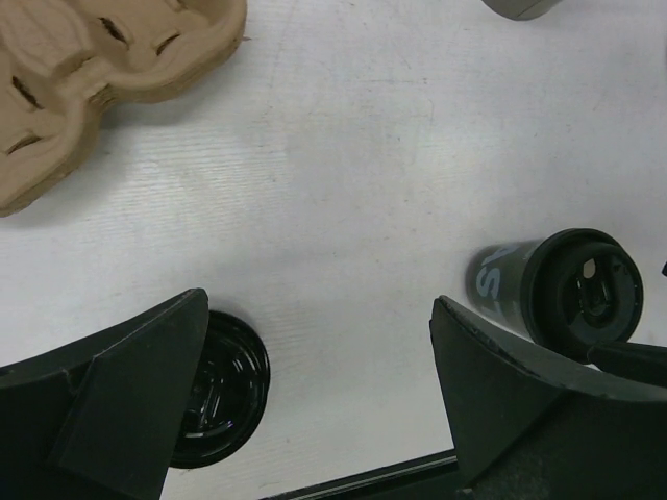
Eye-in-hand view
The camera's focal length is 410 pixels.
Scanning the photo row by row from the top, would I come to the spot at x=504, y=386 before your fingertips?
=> no
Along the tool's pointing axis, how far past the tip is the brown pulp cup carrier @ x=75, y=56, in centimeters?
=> about 13 centimeters
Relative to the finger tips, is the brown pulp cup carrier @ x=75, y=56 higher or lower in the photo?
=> higher
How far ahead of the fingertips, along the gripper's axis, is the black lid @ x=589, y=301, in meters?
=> about 0.06 meters
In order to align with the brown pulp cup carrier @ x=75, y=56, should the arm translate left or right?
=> left
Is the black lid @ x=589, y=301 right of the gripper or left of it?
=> right
